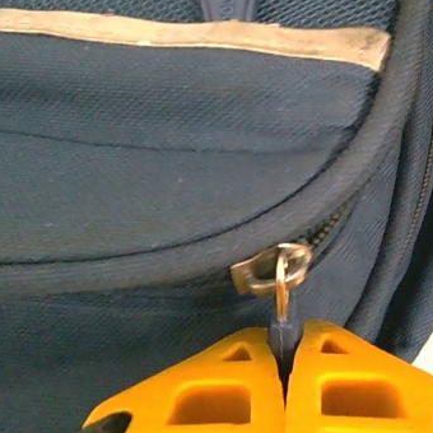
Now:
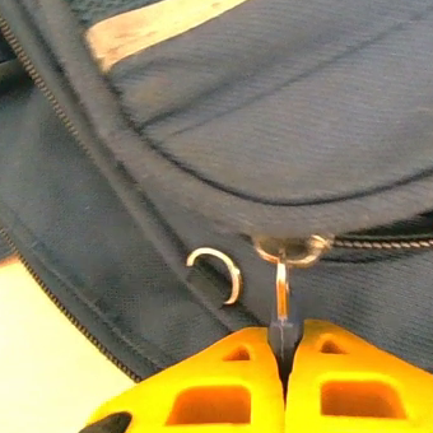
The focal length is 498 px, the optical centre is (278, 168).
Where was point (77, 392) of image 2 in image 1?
out of view
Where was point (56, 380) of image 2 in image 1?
out of view
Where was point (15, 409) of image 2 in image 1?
out of view
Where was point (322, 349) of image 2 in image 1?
on the gripper
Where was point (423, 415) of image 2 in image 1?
on the gripper
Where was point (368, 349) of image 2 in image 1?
on the gripper
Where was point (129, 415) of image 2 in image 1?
on the gripper
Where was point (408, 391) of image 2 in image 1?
on the gripper
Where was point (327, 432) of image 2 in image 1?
on the gripper
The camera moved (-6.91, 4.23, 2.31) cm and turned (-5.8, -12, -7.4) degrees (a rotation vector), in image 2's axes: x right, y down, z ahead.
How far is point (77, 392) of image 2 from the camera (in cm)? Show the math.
In image 1: out of view, so can't triangulate
Depth ≈ 16.6 cm
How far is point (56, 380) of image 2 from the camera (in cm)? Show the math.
In image 1: out of view, so can't triangulate
Depth ≈ 16.8 cm
